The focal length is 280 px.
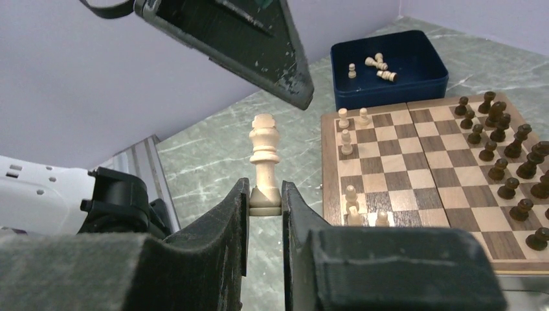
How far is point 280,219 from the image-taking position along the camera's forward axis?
40.3 centimetres

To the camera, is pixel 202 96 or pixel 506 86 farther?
pixel 202 96

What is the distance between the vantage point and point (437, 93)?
0.456m

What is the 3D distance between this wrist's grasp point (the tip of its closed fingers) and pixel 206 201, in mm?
336

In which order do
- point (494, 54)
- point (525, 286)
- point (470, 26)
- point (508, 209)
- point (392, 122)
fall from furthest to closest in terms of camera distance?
point (470, 26) > point (494, 54) > point (392, 122) > point (508, 209) > point (525, 286)

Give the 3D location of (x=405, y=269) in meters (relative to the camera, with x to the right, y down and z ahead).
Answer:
(0.014, 0.013, 0.031)

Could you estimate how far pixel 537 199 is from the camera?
31.5 centimetres

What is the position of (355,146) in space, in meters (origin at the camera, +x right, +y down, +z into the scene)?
(0.116, -0.011, 0.431)

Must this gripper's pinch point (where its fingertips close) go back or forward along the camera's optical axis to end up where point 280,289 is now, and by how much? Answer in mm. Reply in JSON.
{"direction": "forward", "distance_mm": 188}

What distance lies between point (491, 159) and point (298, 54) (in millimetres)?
349

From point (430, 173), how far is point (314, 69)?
1.249 feet

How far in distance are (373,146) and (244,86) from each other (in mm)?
349

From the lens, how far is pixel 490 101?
15.85 inches

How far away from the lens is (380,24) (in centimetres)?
74.7

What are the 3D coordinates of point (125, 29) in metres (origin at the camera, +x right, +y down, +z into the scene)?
(-0.269, -0.217, 0.485)

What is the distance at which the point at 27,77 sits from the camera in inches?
18.06

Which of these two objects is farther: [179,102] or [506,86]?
[179,102]

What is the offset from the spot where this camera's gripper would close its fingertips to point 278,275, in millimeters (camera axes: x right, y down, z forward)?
(5, 133, 200)

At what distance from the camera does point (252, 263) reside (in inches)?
14.50

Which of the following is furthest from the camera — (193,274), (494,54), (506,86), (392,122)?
(494,54)

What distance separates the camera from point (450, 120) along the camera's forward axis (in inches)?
16.65

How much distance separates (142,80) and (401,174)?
1.622ft

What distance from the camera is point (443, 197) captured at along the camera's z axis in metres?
0.341

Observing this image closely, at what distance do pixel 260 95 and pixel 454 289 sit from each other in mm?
626

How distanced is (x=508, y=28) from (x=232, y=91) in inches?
22.62

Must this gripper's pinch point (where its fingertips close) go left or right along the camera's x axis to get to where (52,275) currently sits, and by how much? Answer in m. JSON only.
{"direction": "left", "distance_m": 0.020}

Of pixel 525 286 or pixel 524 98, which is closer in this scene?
pixel 525 286
